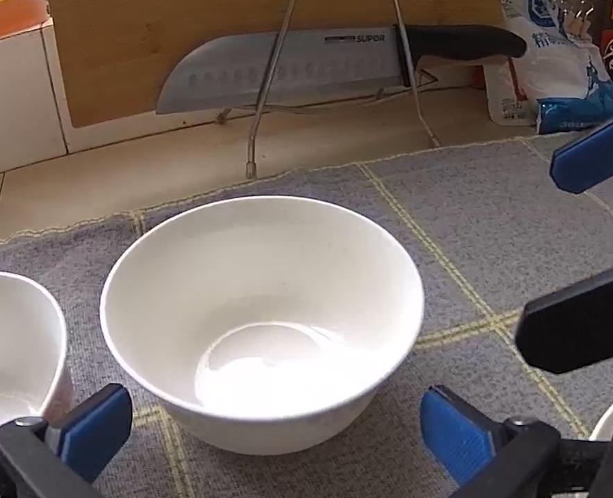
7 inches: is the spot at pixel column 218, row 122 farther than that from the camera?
Yes.

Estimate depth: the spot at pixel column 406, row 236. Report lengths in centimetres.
Approx. 29.1 centimetres.

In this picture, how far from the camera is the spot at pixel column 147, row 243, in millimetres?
Approx. 198 millimetres.

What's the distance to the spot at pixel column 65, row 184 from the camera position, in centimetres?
Approx. 34.5 centimetres.

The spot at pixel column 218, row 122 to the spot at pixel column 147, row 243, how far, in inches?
Approx. 9.5 inches.

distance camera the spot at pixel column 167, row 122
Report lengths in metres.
Approx. 0.405 metres.

